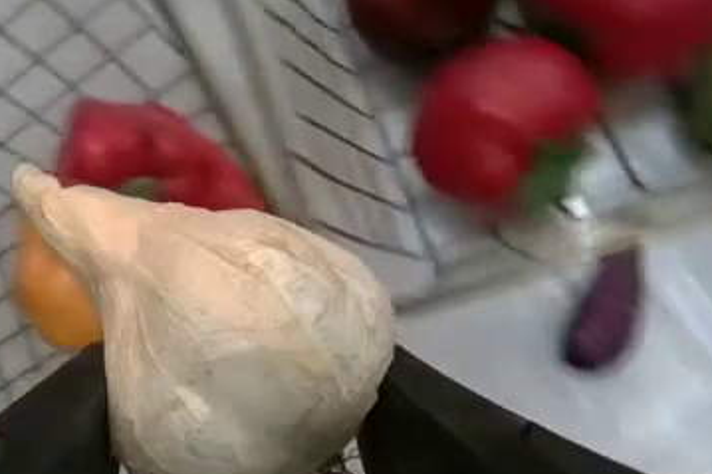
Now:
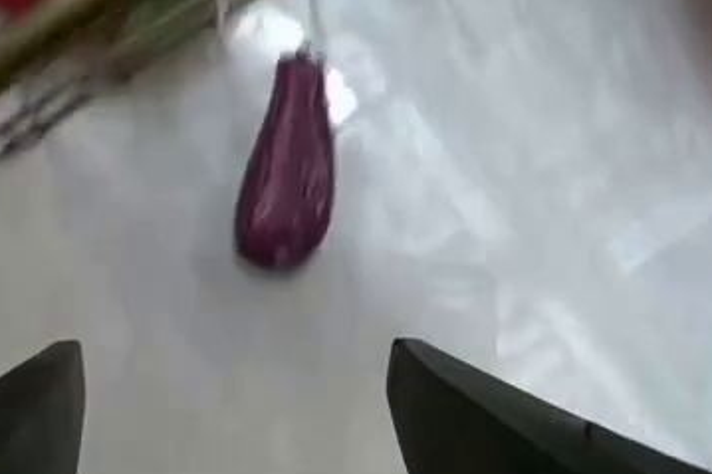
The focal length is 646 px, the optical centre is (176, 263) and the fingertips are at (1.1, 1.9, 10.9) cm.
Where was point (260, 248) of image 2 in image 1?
[579, 356]
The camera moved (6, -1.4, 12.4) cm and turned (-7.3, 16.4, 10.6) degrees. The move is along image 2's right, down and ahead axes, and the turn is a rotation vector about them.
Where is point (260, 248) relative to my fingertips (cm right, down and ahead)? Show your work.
Same point in image 1: (579, 356)
Lens distortion: small
With the camera's turn undone = (579, 356) rotated by (7.3, -16.4, -10.6) degrees = (357, 216)
Shift in x = 357 - 260 = 97 px
Pixels from centre = 357 - 176 = 181 px
Depth = (focal length * move right - pixels from centre * move ahead) / shift = (646 * 6 - 181 * 12.4) / 97 = (3876 - 2244.4) / 97 = 1631.6 / 97 = 16.8 cm
Right of the camera = (x - centre x) * depth / focal length = (260 - 176) * 16.8 / 646 = 2.2 cm
Down from the camera = (y - centre y) * depth / focal length = (248 - 263) * 16.8 / 646 = -0.4 cm
Offset = (right, down, depth) - fingertips = (2.2, -0.4, 16.8) - (1.1, 1.9, 10.9) = (1.1, -2.3, 5.9) cm
Would closing now pinch that exact spot? no
